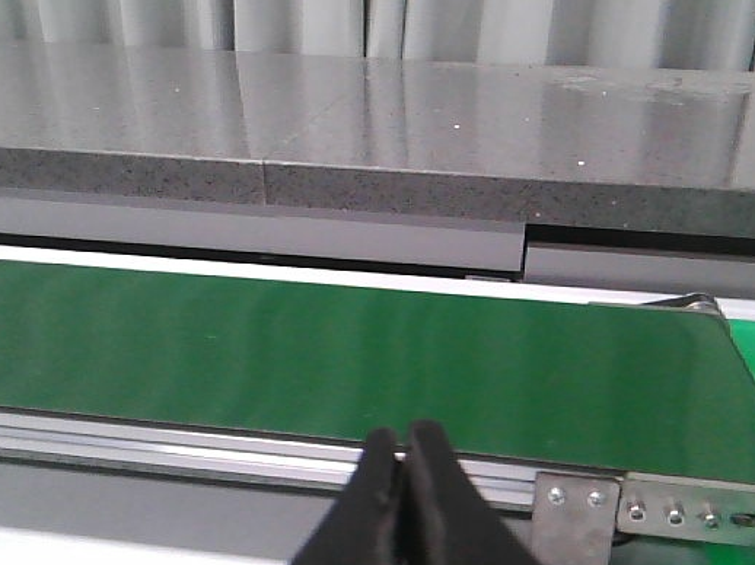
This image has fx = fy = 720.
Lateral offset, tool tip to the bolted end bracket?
12.5 centimeters to the right
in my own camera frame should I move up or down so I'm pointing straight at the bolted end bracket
Down
